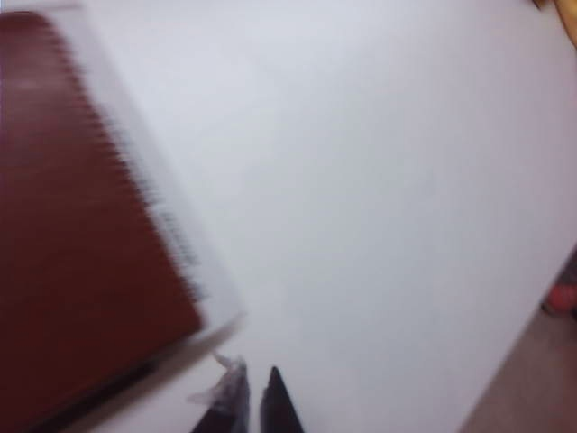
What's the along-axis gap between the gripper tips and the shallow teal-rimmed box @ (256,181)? I can't spot any shallow teal-rimmed box.
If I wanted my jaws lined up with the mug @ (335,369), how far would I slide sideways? I don't see any mug in this image.
